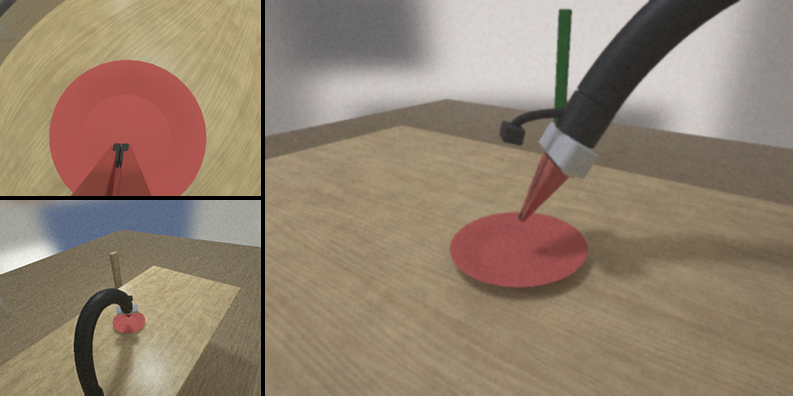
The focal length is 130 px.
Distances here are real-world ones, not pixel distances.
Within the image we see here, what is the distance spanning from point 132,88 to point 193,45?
14.6cm

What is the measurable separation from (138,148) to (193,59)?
176mm

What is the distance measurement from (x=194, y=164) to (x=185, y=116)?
2.69 inches

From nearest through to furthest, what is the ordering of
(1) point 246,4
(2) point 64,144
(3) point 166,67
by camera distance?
(2) point 64,144
(3) point 166,67
(1) point 246,4

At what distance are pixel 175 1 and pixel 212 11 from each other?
102 mm

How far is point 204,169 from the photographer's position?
0.16 meters

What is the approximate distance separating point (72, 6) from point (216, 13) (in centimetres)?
37.9

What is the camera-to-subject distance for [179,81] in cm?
17.7

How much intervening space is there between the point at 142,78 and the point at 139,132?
78 millimetres

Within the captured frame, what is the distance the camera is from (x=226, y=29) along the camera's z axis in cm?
22.8

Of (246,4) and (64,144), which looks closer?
(64,144)

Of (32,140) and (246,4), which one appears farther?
(246,4)

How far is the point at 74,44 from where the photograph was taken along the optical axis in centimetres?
23.1

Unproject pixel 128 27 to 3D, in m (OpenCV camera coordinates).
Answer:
(-0.005, -0.138, 0.233)

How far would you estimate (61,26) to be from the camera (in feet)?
0.82

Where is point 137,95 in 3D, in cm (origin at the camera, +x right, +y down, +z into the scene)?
(1.0, -0.3, 19.3)

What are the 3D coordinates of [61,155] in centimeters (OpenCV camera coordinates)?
(-10.1, 8.6, 16.4)

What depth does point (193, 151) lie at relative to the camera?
0.516 feet

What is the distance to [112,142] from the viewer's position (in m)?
0.18

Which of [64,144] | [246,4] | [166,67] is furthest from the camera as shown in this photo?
[246,4]

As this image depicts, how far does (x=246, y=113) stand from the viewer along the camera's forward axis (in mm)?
179

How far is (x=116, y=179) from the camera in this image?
6.48 inches
